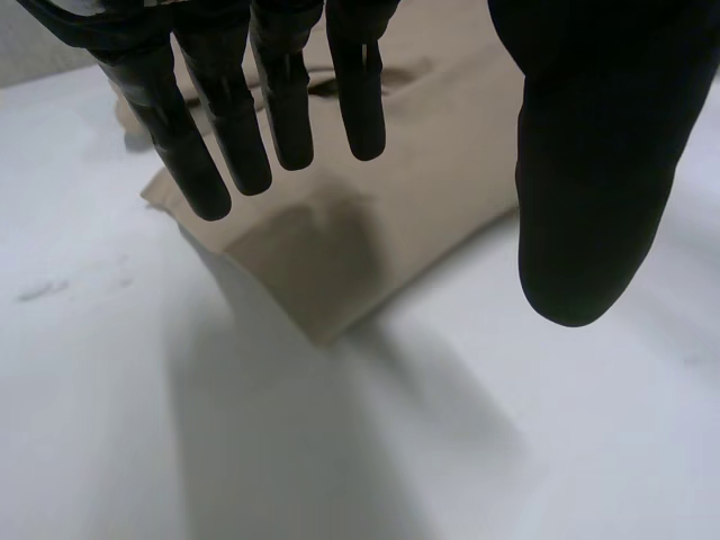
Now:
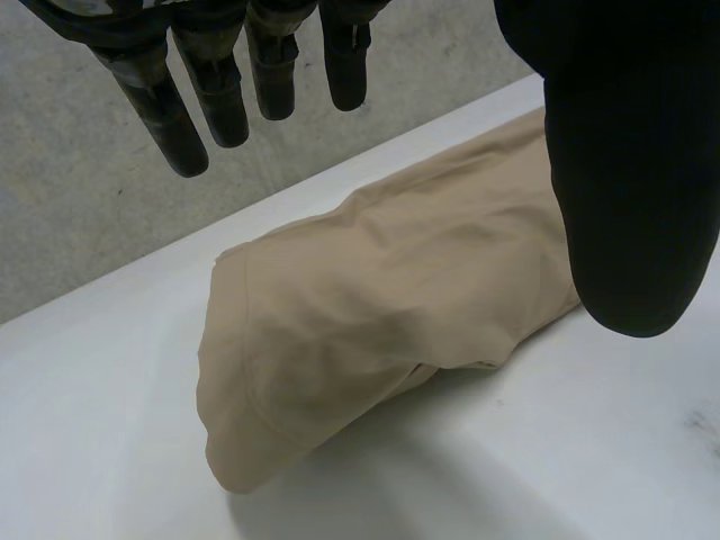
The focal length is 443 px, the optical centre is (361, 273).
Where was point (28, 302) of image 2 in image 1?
[15, 74]
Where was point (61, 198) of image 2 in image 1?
out of view
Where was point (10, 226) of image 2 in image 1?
out of view
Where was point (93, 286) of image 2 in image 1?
[83, 73]
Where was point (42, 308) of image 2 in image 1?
[29, 84]
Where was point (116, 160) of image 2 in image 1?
out of view
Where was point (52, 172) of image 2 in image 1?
out of view
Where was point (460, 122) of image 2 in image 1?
out of view
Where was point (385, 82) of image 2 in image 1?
out of view
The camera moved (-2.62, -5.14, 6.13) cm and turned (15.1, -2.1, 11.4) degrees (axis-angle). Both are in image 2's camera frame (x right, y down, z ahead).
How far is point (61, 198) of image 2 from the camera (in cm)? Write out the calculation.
In image 1: out of view, so can't triangulate
Depth by eye ~ 60.9 cm
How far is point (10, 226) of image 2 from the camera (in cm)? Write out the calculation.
In image 1: out of view, so can't triangulate
Depth by eye ~ 59.2 cm
